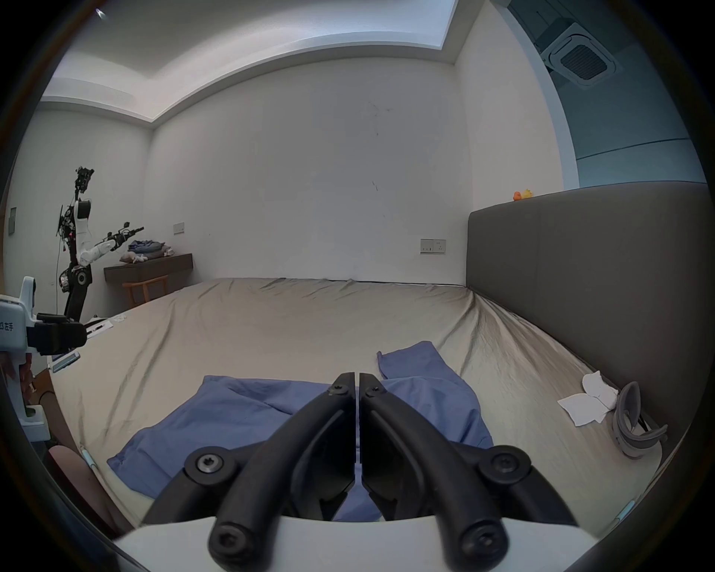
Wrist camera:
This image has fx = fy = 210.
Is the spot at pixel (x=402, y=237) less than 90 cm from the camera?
no
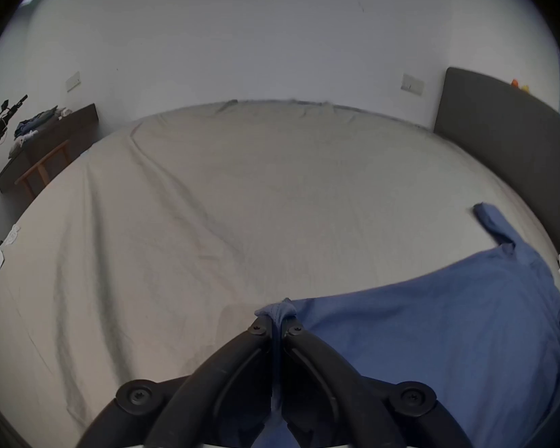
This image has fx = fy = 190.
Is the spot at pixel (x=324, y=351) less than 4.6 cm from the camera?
no
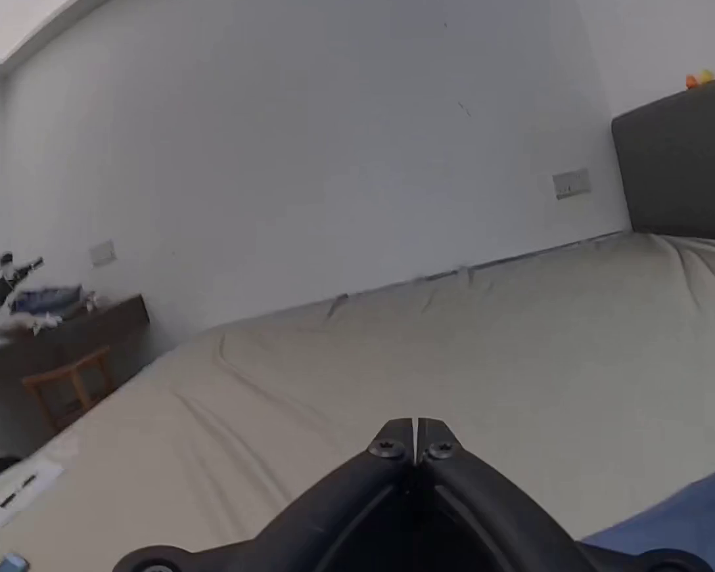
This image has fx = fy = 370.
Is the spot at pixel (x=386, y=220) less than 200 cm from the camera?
yes
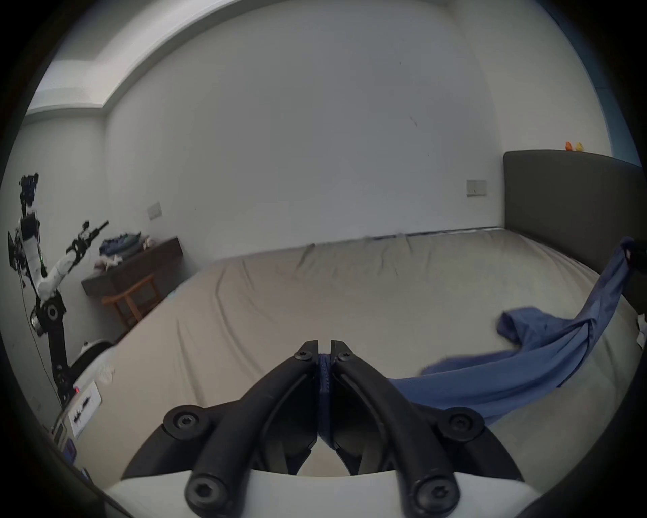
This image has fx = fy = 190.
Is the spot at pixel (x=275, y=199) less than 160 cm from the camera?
yes
